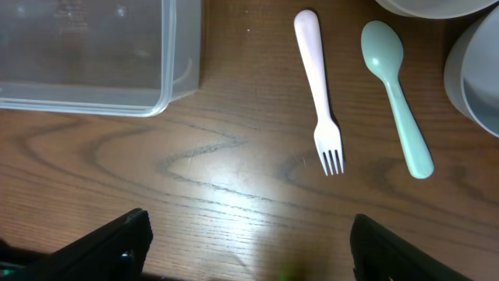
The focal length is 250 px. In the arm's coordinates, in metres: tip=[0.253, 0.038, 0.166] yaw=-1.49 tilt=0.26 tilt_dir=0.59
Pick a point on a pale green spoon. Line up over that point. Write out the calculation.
Pale green spoon: at (382, 44)
Going straight down, the gripper lands at: (269, 138)
Error right in the picture ≈ 0.100 m
Error up in the picture ≈ 0.091 m
Picture right, in the arm's axes = (cos(yaw), sin(yaw)) = (cos(-1.49), sin(-1.49)) = (0.081, -0.997)
Picture up, in the arm's axes = (-sin(yaw), cos(yaw)) = (0.997, 0.081)
Move = error right · picture right + error up · picture up = 0.100 · (0.081, -0.997) + 0.091 · (0.997, 0.081) = (0.099, -0.092) m
Target = tip + move = (0.253, 0.038) + (0.099, -0.092) = (0.352, -0.054) m
Length of the move = √(0.099² + (-0.092)²) = 0.135 m
Lined up to begin with (within 0.02 m)? 0.135 ≥ 0.02, so no
